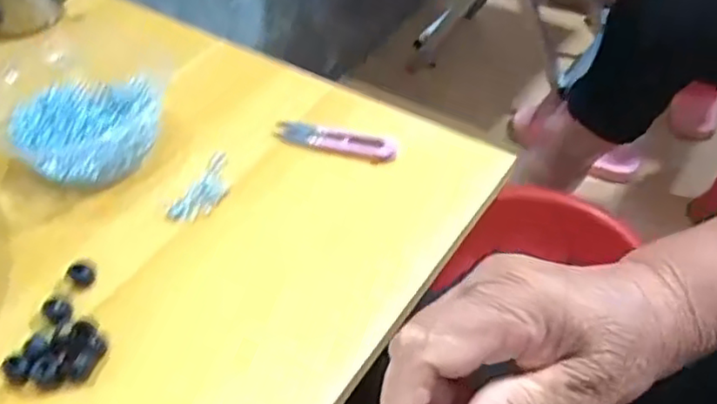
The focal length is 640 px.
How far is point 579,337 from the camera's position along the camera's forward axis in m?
0.233

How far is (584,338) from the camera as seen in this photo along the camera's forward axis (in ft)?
0.767

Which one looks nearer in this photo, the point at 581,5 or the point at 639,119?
the point at 639,119

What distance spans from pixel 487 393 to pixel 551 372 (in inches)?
0.98

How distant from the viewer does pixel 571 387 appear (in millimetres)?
235

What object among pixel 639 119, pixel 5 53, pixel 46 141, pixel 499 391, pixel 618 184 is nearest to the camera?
pixel 499 391

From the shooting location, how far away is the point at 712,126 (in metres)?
1.190

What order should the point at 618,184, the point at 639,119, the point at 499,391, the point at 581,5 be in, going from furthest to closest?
the point at 581,5
the point at 618,184
the point at 639,119
the point at 499,391

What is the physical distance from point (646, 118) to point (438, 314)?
0.753m

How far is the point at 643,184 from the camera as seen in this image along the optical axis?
1.102 meters

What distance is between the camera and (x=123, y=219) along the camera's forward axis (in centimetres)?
44.9

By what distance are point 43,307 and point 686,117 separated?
3.707 feet

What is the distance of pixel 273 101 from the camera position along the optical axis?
1.796 ft

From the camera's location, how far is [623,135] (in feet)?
2.959

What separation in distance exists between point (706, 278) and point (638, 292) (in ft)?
0.100

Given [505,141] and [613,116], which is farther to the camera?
[505,141]

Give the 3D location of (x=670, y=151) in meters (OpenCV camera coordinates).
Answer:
(0.605, -0.099, 1.234)

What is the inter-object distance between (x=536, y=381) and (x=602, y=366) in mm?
26

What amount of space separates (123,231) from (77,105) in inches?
4.41

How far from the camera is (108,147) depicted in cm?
45.6

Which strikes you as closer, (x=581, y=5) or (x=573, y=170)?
(x=573, y=170)

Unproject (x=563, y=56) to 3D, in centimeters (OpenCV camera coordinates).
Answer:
(43.5, -30.9, 135.2)

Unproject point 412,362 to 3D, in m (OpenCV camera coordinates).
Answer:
(0.020, 0.059, 0.233)
